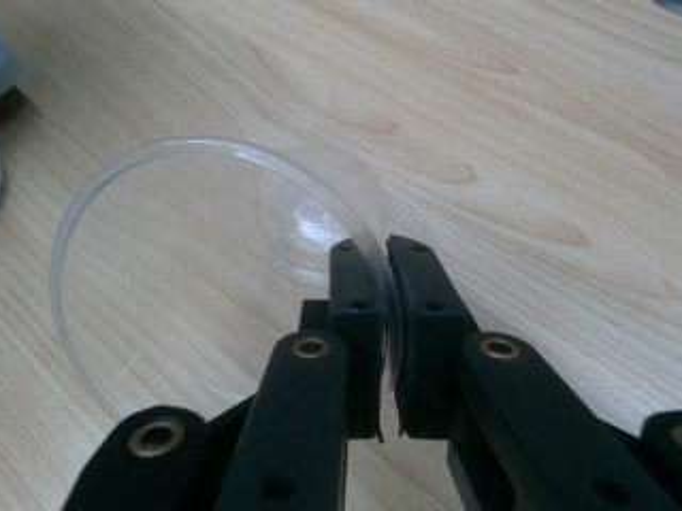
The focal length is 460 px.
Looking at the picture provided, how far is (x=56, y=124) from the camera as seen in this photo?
0.225m

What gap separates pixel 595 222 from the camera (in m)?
0.184

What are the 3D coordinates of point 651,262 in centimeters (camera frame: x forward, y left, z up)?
(17.6, -11.7, -0.3)

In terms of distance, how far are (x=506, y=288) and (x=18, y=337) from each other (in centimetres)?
19.0

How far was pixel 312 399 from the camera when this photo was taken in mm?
62

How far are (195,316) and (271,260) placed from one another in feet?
0.120

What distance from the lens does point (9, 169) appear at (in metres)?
0.215

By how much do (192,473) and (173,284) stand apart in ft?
0.449

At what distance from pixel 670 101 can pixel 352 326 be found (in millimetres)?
209

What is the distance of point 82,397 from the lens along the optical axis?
0.168 m

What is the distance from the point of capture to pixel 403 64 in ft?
0.746

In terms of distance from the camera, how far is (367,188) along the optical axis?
7.77 inches

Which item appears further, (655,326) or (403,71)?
(403,71)

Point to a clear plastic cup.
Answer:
(201,245)

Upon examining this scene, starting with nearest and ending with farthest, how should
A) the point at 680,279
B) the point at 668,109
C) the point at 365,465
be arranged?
the point at 365,465 < the point at 680,279 < the point at 668,109

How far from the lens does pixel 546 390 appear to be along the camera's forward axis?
6.3 cm

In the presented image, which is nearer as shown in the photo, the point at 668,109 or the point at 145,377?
the point at 145,377

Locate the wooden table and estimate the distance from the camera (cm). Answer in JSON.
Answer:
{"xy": [572, 160], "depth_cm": 19.7}

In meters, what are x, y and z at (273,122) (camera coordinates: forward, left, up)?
(0.217, 0.032, 0.063)
